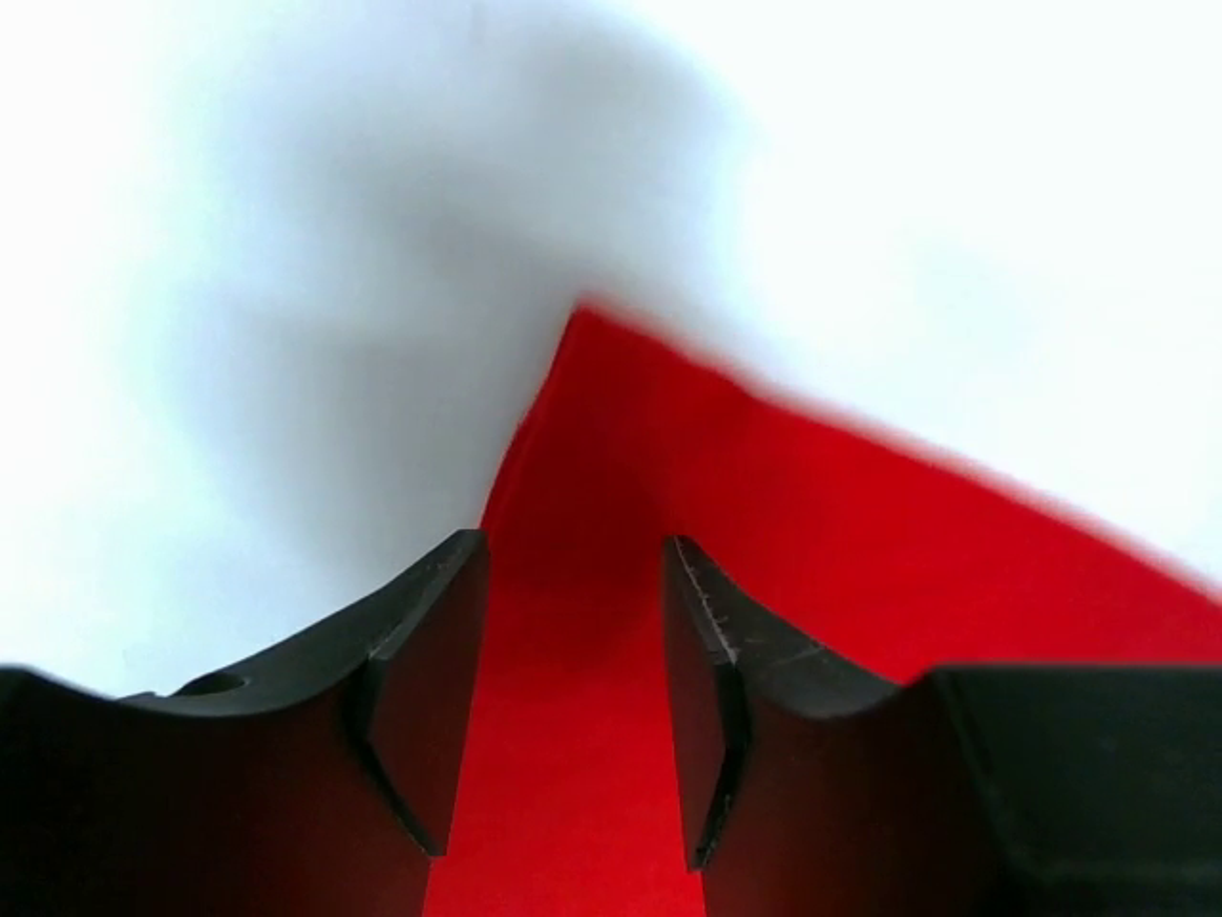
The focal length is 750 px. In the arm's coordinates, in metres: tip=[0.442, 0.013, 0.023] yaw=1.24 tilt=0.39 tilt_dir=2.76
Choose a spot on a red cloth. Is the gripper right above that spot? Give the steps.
Red cloth: at (909, 564)
Where the gripper would land: (570, 523)
Error right in the picture ≈ 0.073 m
Error up in the picture ≈ -0.011 m
Picture right, in the arm's axes = (cos(yaw), sin(yaw)) = (cos(1.24), sin(1.24)) = (0.325, 0.946)
Picture up, in the arm's axes = (-sin(yaw), cos(yaw)) = (-0.946, 0.325)
Move = error right × picture right + error up × picture up = 0.073 × (0.325, 0.946) + (-0.011) × (-0.946, 0.325) = (0.034, 0.065) m
Goal = tip + move = (0.442, 0.013) + (0.034, 0.065) = (0.476, 0.078) m
Length of the move = √(0.034² + 0.065²) = 0.073 m
Lined up (within 0.02 m)? 0.073 ≥ 0.02, so no
